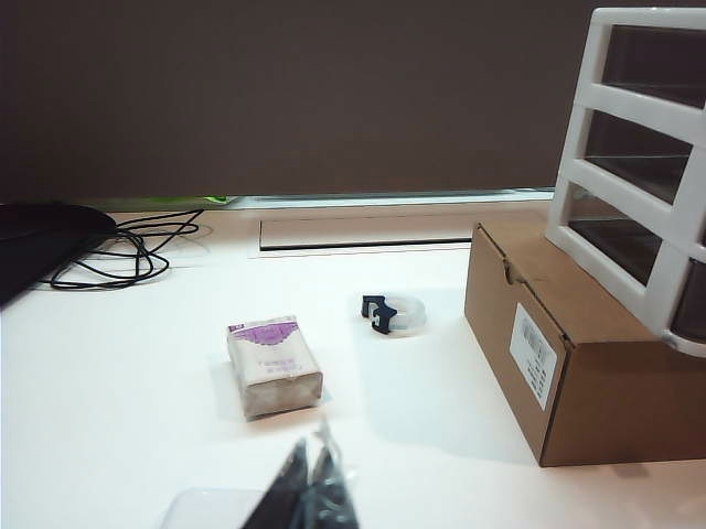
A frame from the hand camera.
Depth estimate for the spot at column 201, row 259, please. 534 mm.
Range to the spot at column 359, row 508? 274 mm.
From the camera, how far is the spot at column 299, row 28? 588 mm.
From the camera, how far is the spot at column 134, row 497? 274 mm.
How far off is the spot at column 635, row 150 from whoever took this picture? 316 mm.
